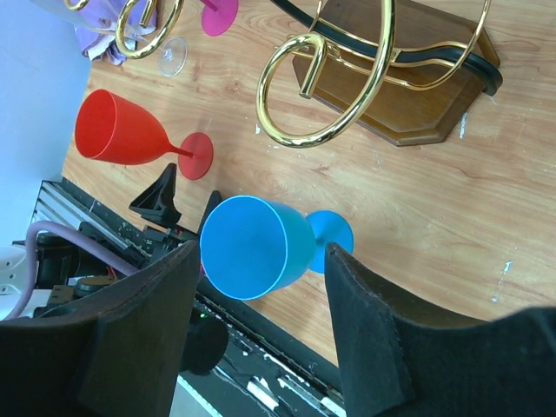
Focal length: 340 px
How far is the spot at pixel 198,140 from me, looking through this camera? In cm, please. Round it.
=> 53 centimetres
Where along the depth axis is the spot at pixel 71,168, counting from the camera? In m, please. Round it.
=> 0.72 metres
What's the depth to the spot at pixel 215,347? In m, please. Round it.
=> 0.34 metres
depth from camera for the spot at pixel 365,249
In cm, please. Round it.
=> 38 centimetres
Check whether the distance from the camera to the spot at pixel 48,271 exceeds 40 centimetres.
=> Yes
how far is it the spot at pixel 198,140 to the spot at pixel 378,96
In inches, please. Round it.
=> 11 inches
